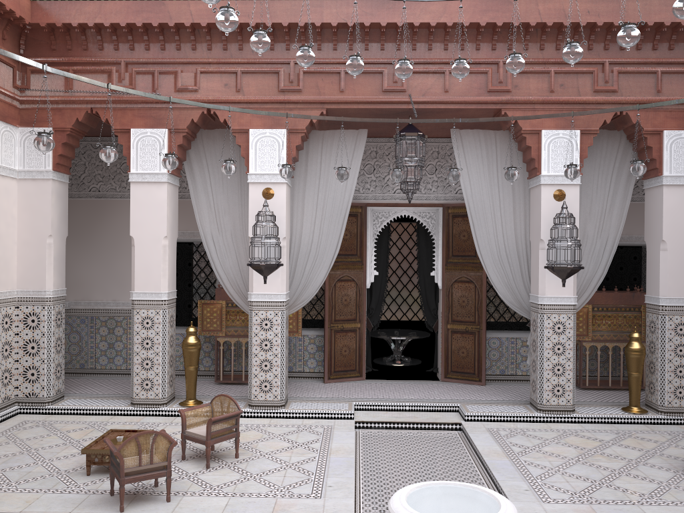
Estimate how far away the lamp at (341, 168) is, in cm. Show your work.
Endpoints: (343, 121), (337, 179)
True size: about 32.2 cm
Apparent size = sqrt((343 - 337)^2 + (179 - 121)^2) = 58 px
Focal length: about 590 px
Distance = focal length * true size / apparent size = 590 * 32.2 / 58 = 327.6 cm
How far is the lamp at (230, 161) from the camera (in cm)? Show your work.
Endpoints: (228, 110), (235, 171)
True size: about 32.0 cm
Apparent size = sqrt((235 - 228)^2 + (171 - 110)^2) = 61 px
Distance = focal length * true size / apparent size = 590 * 32.0 / 61 = 309.5 cm
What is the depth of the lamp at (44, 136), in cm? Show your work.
Endpoints: (43, 64), (52, 149)
True size: about 34.9 cm
Apparent size = sqrt((52 - 43)^2 + (149 - 64)^2) = 85 px
Distance = focal length * true size / apparent size = 590 * 34.9 / 85 = 242.2 cm
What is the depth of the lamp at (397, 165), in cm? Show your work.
Endpoints: (396, 121), (396, 184)
True size: about 35.5 cm
Apparent size = 184 - 121 = 63 px
Distance = focal length * true size / apparent size = 590 * 35.5 / 63 = 332.5 cm
